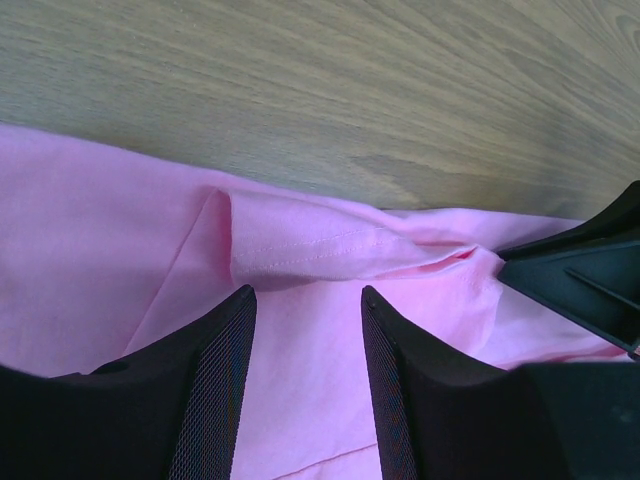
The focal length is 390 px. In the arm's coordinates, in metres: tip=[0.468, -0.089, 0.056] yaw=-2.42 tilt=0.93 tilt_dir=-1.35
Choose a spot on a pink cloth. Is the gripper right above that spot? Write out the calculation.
Pink cloth: at (123, 244)
Where the gripper would land: (282, 285)
Error right in the picture ≈ -0.058 m
Error up in the picture ≈ 0.019 m
Picture right, in the arm's axes = (cos(yaw), sin(yaw)) = (cos(-2.42), sin(-2.42)) = (-0.751, -0.661)
Picture up, in the arm's axes = (-sin(yaw), cos(yaw)) = (0.661, -0.751)
Move = error right × picture right + error up × picture up = -0.058 × (-0.751, -0.661) + 0.019 × (0.661, -0.751) = (0.056, 0.024) m
Goal = tip + move = (0.468, -0.089) + (0.056, 0.024) = (0.524, -0.065) m
Length of the move = √(0.056² + 0.024²) = 0.061 m
Lined up (within 0.02 m)? 0.061 ≥ 0.02, so no
